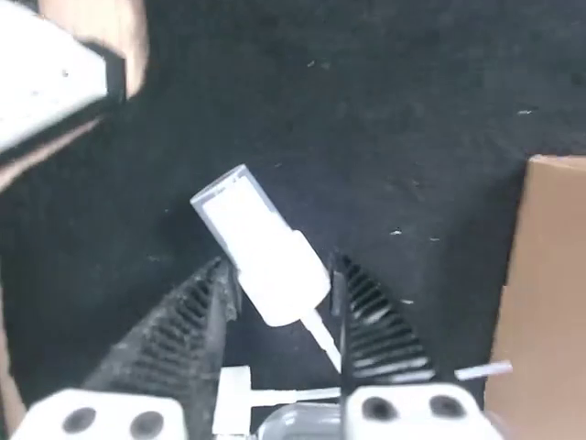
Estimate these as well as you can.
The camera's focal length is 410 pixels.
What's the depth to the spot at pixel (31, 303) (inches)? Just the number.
5.5

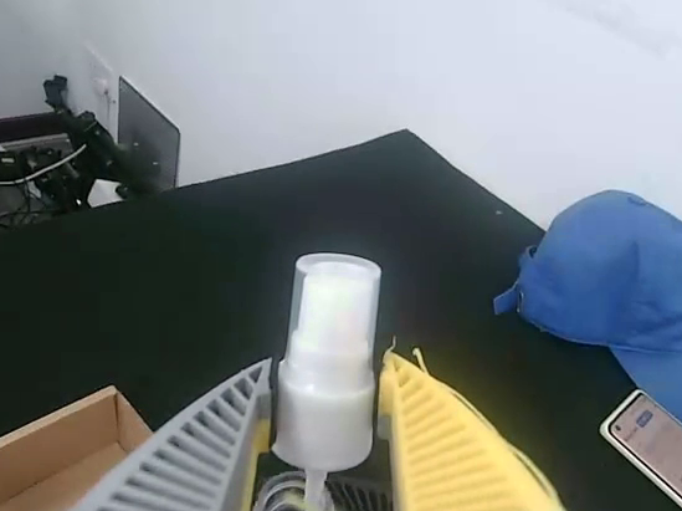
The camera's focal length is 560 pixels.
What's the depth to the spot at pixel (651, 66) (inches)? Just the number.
21.0

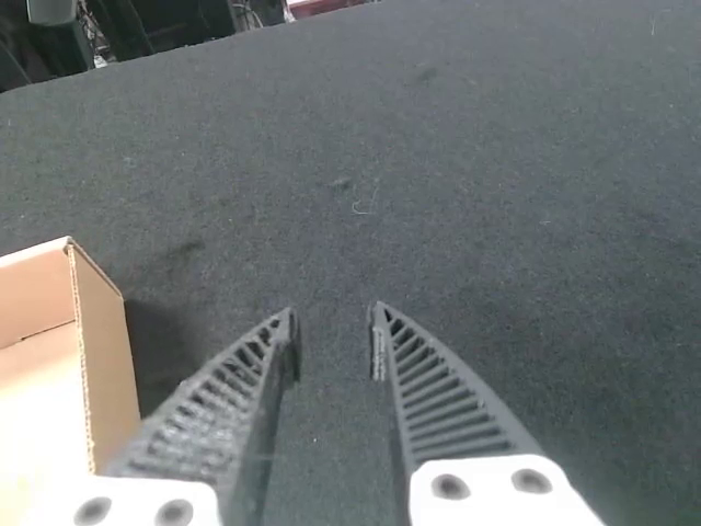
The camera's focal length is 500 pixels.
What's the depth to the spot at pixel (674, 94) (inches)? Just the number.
11.4

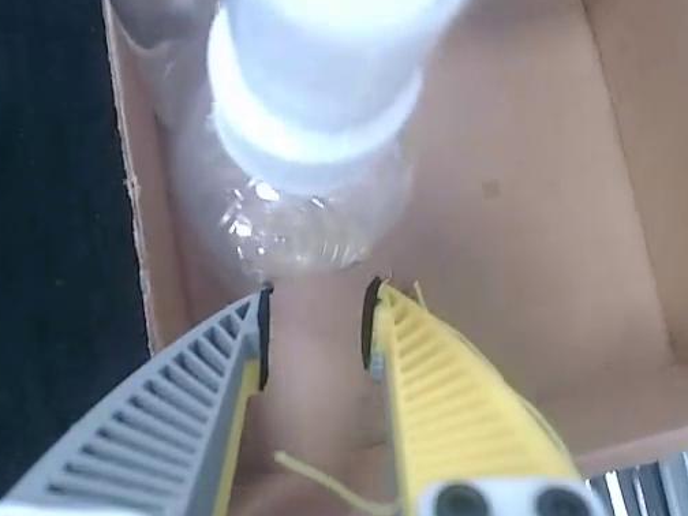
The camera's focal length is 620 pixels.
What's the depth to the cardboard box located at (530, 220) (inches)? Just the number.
8.2

